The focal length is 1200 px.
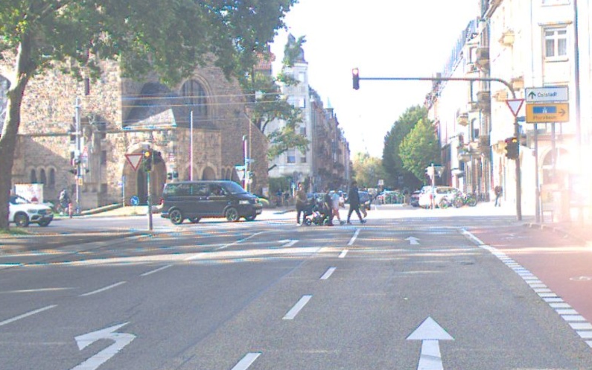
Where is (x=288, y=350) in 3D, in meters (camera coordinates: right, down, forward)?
(-0.06, 1.46, 11.32)

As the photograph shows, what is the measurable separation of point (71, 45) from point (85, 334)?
134ft

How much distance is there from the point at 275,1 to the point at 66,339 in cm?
3514

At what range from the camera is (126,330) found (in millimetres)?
13464

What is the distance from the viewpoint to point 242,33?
152 ft

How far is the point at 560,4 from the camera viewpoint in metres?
77.0

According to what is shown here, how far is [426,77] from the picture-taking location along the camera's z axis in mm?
48563

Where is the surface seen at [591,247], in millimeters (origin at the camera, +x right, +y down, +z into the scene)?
(6768, 1371, 27057)

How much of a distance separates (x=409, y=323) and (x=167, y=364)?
3.55 m

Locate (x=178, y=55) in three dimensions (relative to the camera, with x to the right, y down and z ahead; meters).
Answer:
(-4.86, -5.19, 51.70)

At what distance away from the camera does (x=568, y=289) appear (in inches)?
670

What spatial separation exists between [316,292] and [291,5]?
3003 cm

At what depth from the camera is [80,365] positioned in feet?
34.7

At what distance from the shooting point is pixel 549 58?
77.5 m

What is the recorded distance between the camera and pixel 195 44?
174ft

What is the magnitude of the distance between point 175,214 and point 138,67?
6.97 meters

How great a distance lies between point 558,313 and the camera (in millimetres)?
14061
